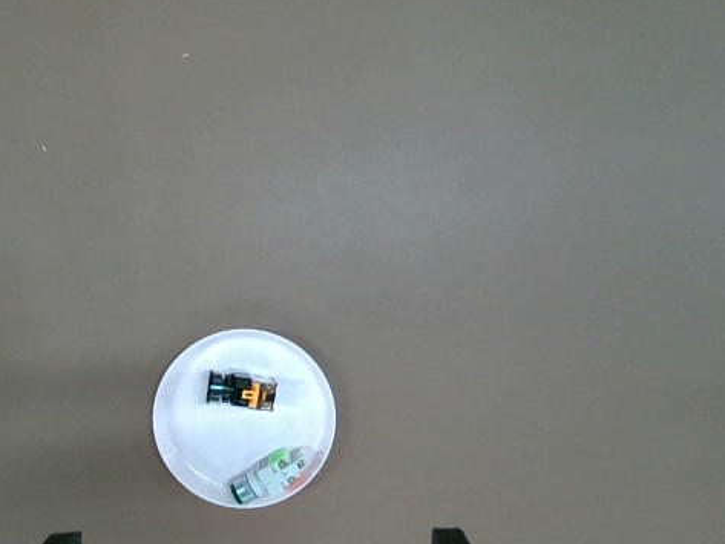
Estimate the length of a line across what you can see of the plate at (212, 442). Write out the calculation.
Real size ~ 18.4 cm
Edges: (154, 419), (334, 419)
Size in pixels = 334 - 154 = 180 px
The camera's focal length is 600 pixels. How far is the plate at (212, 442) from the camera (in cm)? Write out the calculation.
Depth = focal length * real size / size in pixels = 600 * 18.4 / 180 = 61.3 cm
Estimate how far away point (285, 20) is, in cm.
58.3
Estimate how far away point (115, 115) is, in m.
0.59
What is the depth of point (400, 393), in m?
0.62
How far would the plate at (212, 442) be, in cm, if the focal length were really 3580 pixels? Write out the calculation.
Depth = focal length * real size / size in pixels = 3580 * 18.4 / 180 = 366.0 cm
